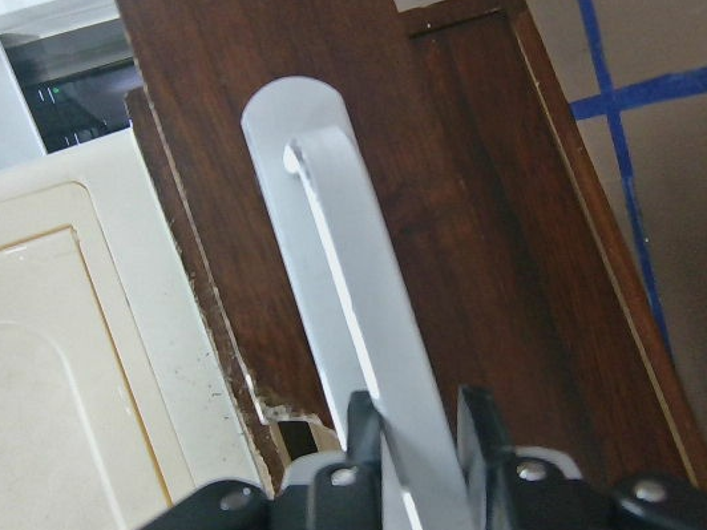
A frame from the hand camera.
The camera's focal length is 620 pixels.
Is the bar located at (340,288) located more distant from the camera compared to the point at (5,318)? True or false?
false
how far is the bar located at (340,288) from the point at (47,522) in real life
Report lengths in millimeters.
The Euclidean distance from the point at (47,522) to the bar located at (340,288) measures 212 millimeters.
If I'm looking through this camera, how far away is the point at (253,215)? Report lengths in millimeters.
In camera coordinates, the point at (253,215) has a depth of 172 millimeters.
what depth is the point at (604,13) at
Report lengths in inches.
The camera sees the point at (604,13) at a depth of 10.4 inches.
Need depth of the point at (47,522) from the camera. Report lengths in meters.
From the lens, the point at (47,522) is about 0.272 meters away.
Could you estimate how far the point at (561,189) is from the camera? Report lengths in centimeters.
The point at (561,189) sits 30.9 centimeters from the camera.
